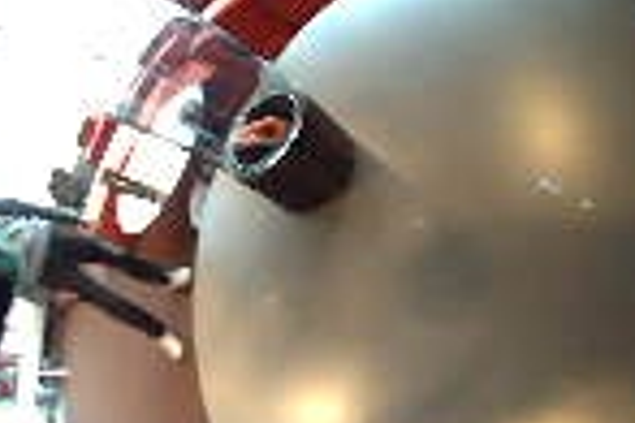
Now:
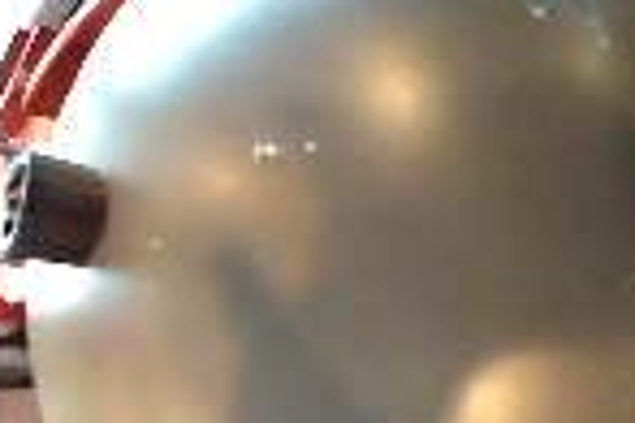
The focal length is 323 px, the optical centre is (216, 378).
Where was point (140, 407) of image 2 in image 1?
[356, 366]
